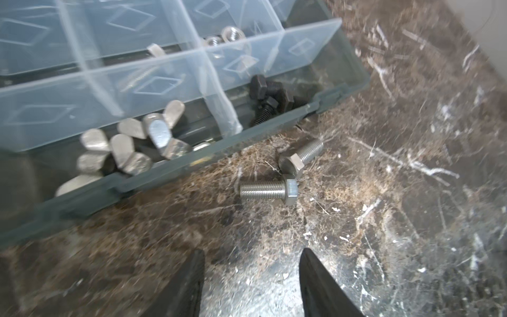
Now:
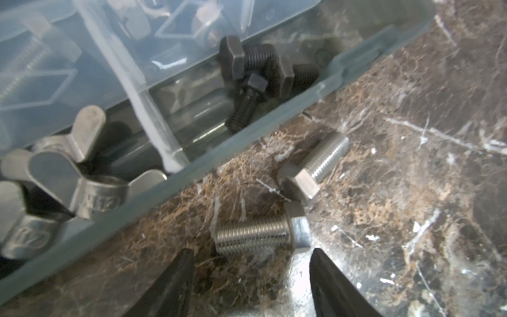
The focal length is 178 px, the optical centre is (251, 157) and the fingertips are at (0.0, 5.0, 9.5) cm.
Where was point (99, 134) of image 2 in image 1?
[179, 117]
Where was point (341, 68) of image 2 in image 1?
[319, 99]
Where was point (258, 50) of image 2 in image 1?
[273, 84]
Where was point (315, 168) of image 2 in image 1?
[302, 156]
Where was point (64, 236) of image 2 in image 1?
[155, 169]
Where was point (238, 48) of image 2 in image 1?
[263, 81]
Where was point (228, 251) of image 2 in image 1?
[247, 196]
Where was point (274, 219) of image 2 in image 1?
[276, 182]
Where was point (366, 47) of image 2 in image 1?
[333, 91]
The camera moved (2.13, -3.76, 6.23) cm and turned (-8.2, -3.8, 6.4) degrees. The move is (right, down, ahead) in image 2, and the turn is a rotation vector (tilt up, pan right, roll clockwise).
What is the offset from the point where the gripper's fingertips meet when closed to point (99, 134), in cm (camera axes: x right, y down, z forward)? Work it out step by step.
Match in image 1: (179, 117)
Lens distortion: small
With the camera's turn undone = (179, 117) rotated by (8.2, 3.8, -6.4) degrees = (184, 99)
Shift in x = 184 − 99 = 85 px
Pixels from centre = 184 − 251 = -67 px
Depth = (focal length × move right − pixels from centre × move ahead) / shift = (178 × 2.13 − (-67) × 6.23) / 85 = (379.14 − (-417.41)) / 85 = 796.55 / 85 = 9.4 cm
Right of the camera = (x − centre x) × depth / focal length = (99 − 251) × 9.4 / 178 = -8.0 cm
Down from the camera = (y − centre y) × depth / focal length = (134 − 157) × 9.4 / 178 = -1.2 cm
Offset = (right, down, depth) − fingertips = (-8.0, -1.2, 9.4) − (0.0, 5.0, 9.5) = (-8.0, -6.2, -0.1) cm
Would closing now pinch that exact spot? no
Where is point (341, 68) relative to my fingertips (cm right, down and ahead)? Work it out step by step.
Match in image 1: (319, 99)
Lens distortion: small, but non-square pixels can throw off triangulation
Depth by eye ≈ 7.8 cm
Right of the camera ≈ 4.0 cm
Down from the camera ≈ -3.7 cm
Offset = (right, down, depth) − fingertips = (4.0, -3.7, 7.8) − (0.0, 5.0, 9.5) = (4.0, -8.7, -1.7) cm
Would closing now pinch that exact spot? no
